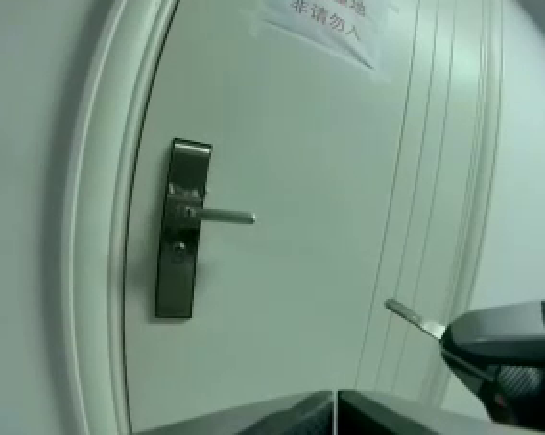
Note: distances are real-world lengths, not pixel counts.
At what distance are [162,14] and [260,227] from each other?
18.09 inches

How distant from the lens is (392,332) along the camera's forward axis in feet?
2.379

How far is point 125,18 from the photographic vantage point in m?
0.469

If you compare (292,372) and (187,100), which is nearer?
(187,100)

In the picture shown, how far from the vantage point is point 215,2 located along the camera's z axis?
53.1 cm

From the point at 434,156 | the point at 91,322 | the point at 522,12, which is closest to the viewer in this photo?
the point at 91,322

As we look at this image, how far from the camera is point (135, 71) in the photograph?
0.496m

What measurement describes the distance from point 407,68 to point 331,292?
62.4 centimetres

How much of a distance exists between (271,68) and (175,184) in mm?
301

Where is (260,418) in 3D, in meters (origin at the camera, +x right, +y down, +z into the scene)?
(-0.006, 0.061, 0.076)

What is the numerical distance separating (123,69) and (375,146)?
0.549 meters

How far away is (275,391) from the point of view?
2.038 feet

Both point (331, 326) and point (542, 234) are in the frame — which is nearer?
point (331, 326)

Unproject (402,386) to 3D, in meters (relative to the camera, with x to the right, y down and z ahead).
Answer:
(0.395, 0.534, 0.755)

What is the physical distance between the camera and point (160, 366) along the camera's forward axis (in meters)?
0.539

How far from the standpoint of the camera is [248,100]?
568 millimetres

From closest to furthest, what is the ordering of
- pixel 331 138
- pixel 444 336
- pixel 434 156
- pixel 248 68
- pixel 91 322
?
pixel 444 336, pixel 91 322, pixel 248 68, pixel 331 138, pixel 434 156

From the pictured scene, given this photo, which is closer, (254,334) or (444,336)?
(444,336)

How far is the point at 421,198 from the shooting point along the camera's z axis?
28.61 inches

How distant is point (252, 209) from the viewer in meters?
0.584

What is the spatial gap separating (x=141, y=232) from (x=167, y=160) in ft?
0.456

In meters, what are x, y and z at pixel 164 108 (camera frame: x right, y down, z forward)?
(-0.200, -0.199, 0.522)

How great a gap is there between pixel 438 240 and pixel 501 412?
0.734 meters
